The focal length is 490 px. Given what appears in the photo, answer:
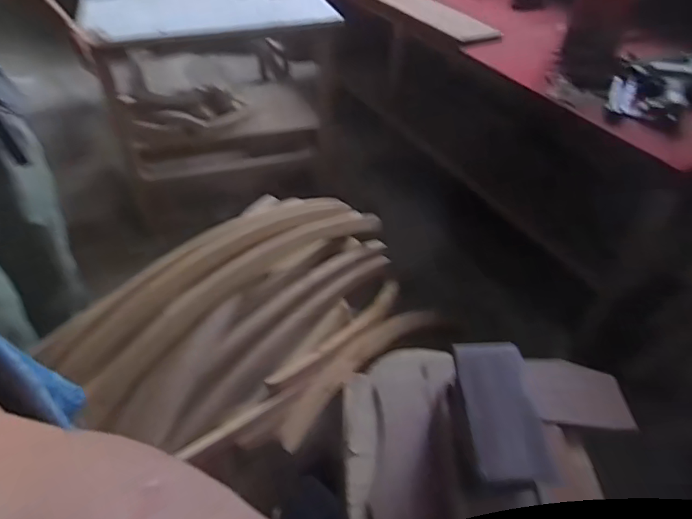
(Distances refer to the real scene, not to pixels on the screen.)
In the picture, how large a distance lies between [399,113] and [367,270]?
1128 millimetres

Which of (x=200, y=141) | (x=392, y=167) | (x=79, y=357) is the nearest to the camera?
(x=79, y=357)

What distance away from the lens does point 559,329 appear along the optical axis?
5.890 feet

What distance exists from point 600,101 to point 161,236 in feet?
5.001

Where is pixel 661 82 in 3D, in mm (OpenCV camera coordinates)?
(852, -478, 1330)

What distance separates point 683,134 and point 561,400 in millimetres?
743

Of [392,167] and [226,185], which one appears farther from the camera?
[392,167]

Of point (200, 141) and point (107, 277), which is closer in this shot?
point (200, 141)

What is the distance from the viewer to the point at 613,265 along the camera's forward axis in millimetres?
1511

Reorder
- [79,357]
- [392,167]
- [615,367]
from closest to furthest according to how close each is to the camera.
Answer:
[79,357] < [615,367] < [392,167]

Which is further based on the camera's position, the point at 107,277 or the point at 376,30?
the point at 107,277

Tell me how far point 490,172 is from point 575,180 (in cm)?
40.8

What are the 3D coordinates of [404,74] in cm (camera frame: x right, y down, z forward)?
(24.4, -76.8, 204.6)

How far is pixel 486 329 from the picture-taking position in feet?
6.835

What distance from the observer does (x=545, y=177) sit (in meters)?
1.651

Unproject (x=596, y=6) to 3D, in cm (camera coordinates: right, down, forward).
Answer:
(76.7, -77.3, 150.5)

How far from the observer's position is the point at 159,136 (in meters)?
1.773

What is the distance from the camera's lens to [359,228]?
119.1 cm

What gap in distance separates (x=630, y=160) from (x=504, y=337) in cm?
96.3

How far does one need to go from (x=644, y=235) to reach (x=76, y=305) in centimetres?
152.9

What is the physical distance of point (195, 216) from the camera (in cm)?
193.9

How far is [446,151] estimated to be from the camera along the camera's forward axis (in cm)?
202.4

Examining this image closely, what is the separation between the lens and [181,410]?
2.845 feet
